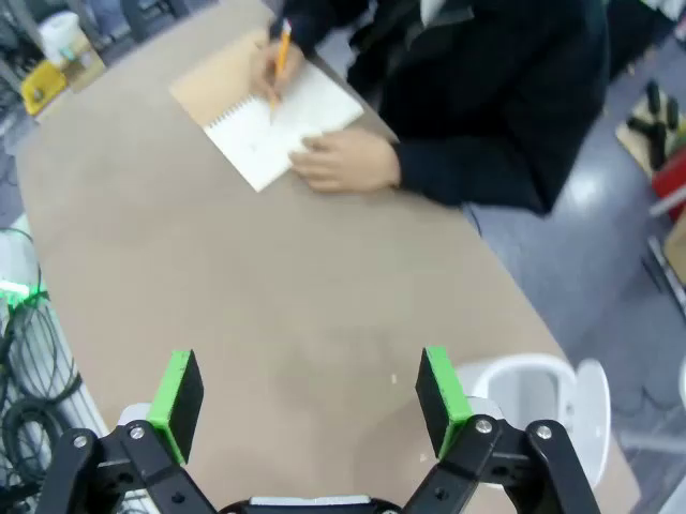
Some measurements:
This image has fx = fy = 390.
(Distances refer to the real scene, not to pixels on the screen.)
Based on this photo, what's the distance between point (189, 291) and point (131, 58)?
Around 51 centimetres

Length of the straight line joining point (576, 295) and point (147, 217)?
Around 155 centimetres

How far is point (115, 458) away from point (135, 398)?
Around 46 centimetres

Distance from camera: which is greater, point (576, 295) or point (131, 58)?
Point (576, 295)

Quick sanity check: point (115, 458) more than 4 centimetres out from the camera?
Yep

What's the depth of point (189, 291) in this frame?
Around 51 centimetres

